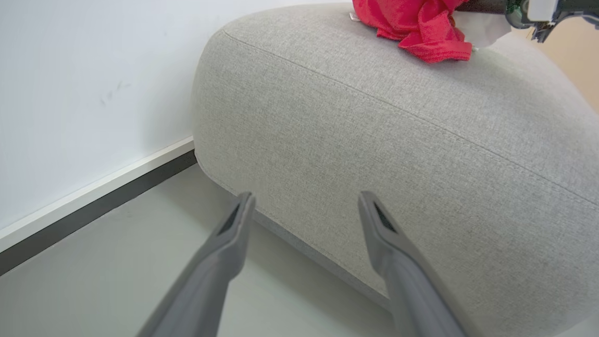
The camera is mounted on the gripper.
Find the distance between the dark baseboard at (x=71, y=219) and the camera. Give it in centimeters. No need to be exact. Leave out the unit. 39
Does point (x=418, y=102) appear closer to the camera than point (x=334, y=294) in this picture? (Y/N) Y
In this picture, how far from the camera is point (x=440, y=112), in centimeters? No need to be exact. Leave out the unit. 24
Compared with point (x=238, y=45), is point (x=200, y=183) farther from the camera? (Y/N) Y
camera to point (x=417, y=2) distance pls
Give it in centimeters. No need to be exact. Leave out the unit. 27
